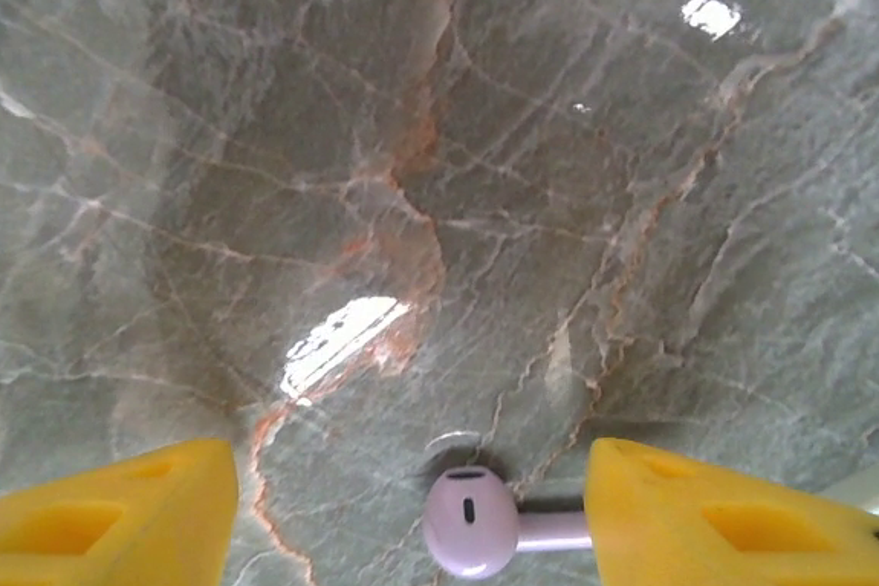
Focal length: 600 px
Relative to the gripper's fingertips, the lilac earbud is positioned 1.0 cm to the right, 1.2 cm down and 0.2 cm back.
